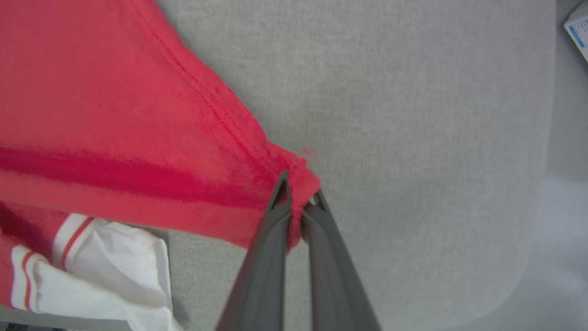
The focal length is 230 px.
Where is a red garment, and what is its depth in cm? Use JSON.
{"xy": [135, 146], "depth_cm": 15.5}
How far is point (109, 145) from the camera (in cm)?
15.3
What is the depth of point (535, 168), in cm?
18.9
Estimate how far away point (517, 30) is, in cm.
17.6
